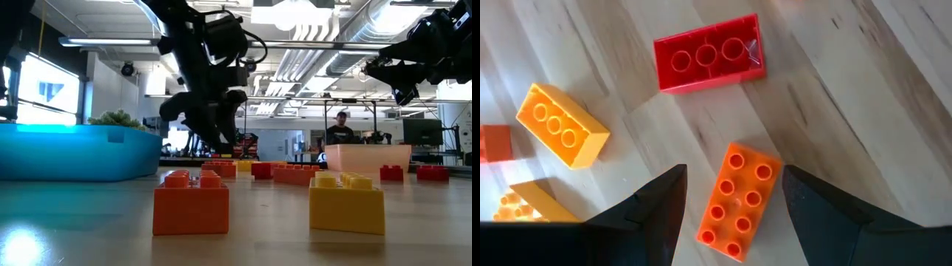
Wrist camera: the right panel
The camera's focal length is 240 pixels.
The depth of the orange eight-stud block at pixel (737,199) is 135 mm.
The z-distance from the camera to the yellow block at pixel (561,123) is 168 mm.
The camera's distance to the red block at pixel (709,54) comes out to 138 mm.
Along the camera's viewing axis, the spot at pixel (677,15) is 164 mm out.
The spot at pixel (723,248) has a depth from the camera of 137 mm.
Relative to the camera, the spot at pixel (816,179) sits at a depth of 88 mm.
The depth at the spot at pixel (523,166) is 207 mm.
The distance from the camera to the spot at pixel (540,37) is 199 mm.
